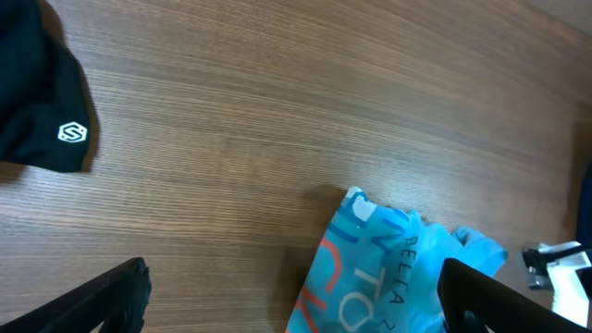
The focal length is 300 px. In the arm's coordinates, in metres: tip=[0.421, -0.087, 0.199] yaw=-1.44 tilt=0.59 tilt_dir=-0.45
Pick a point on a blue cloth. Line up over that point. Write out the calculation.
Blue cloth: pixel (368, 292)
Going straight down, the gripper lands at: (220, 206)
Error right in the image ≈ 0.149 m
Error up in the image ≈ -0.092 m
Image right, in the arm's axes = (cos(yaw), sin(yaw)) = (cos(-1.44), sin(-1.44)) = (0.130, -0.991)
Image up, in the arm's axes = (-sin(yaw), cos(yaw)) = (0.991, 0.130)
Move = error right · image right + error up · image up = 0.149 · (0.130, -0.991) + (-0.092) · (0.991, 0.130) = (-0.072, -0.160) m
New position = tip + move = (0.421, -0.087) + (-0.072, -0.160) = (0.349, -0.247) m
Distance to move = √((-0.072)² + (-0.160)²) = 0.175 m
Lined up to begin with (within 0.02 m)? 0.175 ≥ 0.02, so no
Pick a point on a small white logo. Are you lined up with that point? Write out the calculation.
Small white logo: pixel (72, 130)
Going straight down, the gripper lands at: (220, 206)
Error right in the image ≈ -0.119 m
Error up in the image ≈ 0.066 m
Image right, in the arm's axes = (cos(yaw), sin(yaw)) = (cos(-1.44), sin(-1.44)) = (0.130, -0.991)
Image up, in the arm's axes = (-sin(yaw), cos(yaw)) = (0.991, 0.130)
Move = error right · image right + error up · image up = -0.119 · (0.130, -0.991) + 0.066 · (0.991, 0.130) = (0.050, 0.127) m
New position = tip + move = (0.421, -0.087) + (0.050, 0.127) = (0.471, 0.040) m
Distance to move = √(0.050² + 0.127²) = 0.136 m
Lined up (within 0.02 m)? 0.136 ≥ 0.02, so no
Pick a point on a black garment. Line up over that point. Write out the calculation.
Black garment: pixel (42, 95)
Going straight down, the gripper lands at: (220, 206)
Error right in the image ≈ -0.140 m
Error up in the image ≈ 0.092 m
Image right, in the arm's axes = (cos(yaw), sin(yaw)) = (cos(-1.44), sin(-1.44)) = (0.130, -0.991)
Image up, in the arm's axes = (-sin(yaw), cos(yaw)) = (0.991, 0.130)
Move = error right · image right + error up · image up = -0.140 · (0.130, -0.991) + 0.092 · (0.991, 0.130) = (0.073, 0.151) m
New position = tip + move = (0.421, -0.087) + (0.073, 0.151) = (0.494, 0.064) m
Distance to move = √(0.073² + 0.151²) = 0.168 m
Lined up to begin with (within 0.02 m)? 0.168 ≥ 0.02, so no
